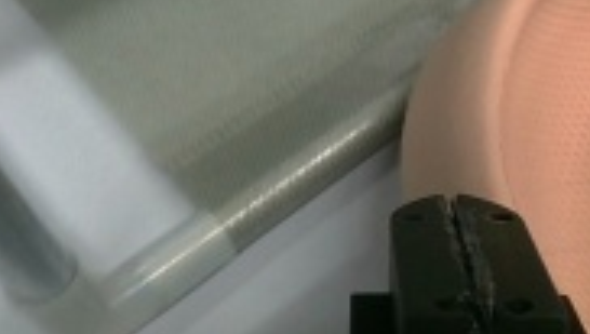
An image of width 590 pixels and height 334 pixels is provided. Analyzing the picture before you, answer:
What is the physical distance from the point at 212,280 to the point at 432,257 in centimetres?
7.0

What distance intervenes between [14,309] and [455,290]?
101 mm

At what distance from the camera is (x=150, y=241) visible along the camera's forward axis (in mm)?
152

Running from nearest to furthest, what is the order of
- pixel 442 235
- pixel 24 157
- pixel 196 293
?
pixel 442 235, pixel 196 293, pixel 24 157

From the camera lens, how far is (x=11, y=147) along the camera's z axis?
6.62 inches

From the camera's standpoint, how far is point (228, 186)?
149mm

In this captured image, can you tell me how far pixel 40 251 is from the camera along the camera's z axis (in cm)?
11.1

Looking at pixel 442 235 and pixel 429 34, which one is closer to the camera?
pixel 442 235

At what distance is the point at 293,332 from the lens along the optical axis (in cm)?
14.0

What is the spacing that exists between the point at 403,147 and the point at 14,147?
3.45 inches

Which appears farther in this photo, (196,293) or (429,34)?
(429,34)

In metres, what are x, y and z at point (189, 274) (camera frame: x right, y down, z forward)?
(-0.020, 0.021, 0.140)

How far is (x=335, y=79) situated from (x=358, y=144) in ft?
0.07

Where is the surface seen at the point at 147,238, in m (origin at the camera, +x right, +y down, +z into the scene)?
(-0.030, 0.015, 0.153)

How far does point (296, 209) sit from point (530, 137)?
0.05 meters

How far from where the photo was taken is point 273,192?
0.15 m

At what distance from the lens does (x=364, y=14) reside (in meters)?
0.18

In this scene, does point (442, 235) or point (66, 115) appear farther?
point (66, 115)

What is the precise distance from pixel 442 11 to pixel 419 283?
0.11m

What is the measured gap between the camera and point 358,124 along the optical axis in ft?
0.51

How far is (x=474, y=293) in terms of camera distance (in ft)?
0.27

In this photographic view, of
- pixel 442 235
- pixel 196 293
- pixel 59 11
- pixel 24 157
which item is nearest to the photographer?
pixel 442 235

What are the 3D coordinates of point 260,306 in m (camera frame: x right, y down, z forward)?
(-0.006, 0.028, 0.144)
